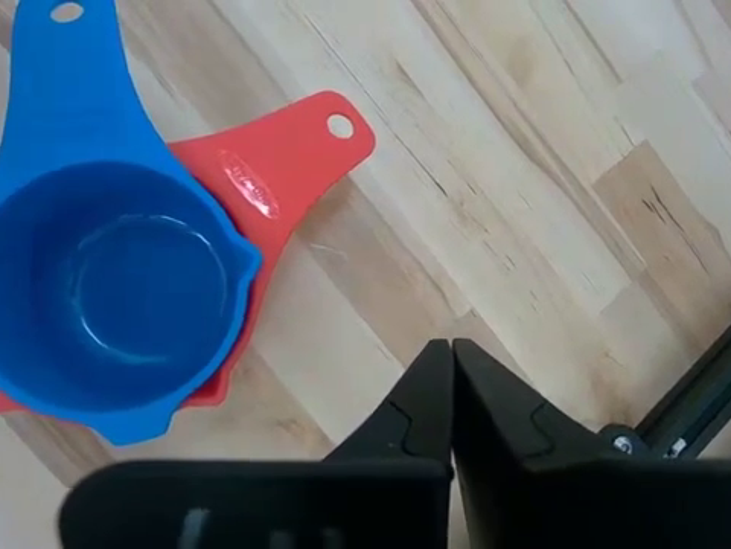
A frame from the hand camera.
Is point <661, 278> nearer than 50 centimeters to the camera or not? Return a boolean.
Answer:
true
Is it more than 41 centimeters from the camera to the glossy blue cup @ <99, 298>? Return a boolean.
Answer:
false
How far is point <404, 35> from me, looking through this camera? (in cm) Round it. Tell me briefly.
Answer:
Depth: 23 centimeters.
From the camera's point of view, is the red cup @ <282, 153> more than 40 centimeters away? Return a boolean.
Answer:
false
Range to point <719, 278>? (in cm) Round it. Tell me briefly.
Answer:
25 centimeters from the camera.
